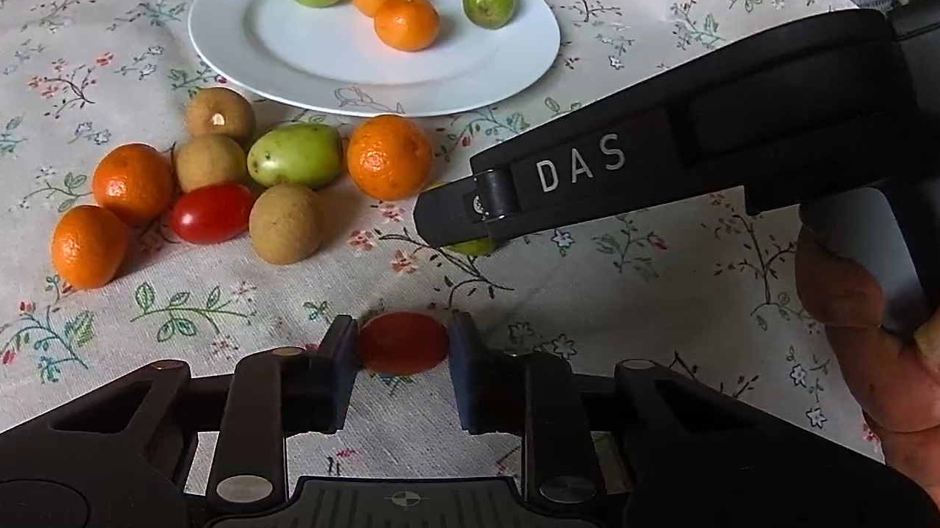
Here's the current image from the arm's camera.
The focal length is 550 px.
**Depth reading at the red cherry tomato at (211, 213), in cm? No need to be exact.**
18

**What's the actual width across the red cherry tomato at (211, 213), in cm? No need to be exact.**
2

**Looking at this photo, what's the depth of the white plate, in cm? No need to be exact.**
26

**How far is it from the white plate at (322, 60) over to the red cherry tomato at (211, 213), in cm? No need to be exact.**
11

